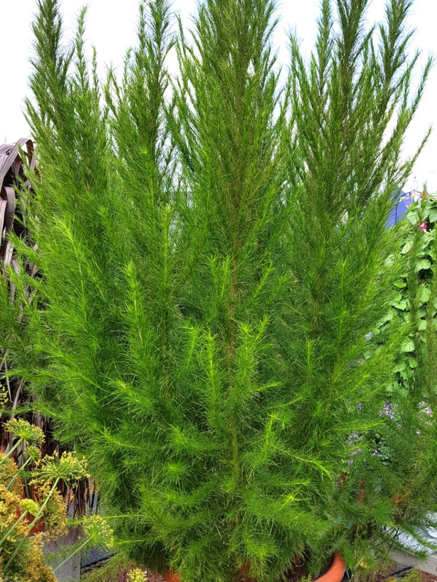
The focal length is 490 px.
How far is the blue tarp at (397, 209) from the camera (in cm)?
156.5
